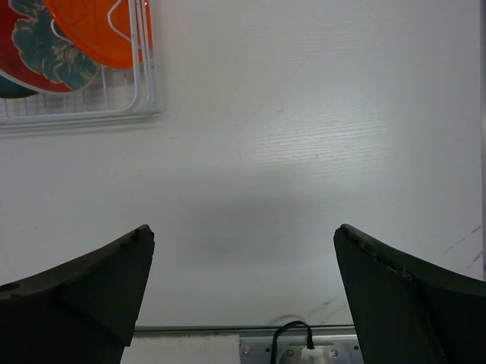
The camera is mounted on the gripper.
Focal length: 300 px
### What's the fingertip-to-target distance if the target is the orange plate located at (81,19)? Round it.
The gap is 30 cm.

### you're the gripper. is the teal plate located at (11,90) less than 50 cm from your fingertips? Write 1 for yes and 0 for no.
1

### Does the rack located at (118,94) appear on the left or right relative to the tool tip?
Confirmed: left.

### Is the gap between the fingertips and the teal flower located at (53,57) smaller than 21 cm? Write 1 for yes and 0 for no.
0

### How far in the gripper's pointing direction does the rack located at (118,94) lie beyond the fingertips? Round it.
About 29 cm, forward only.

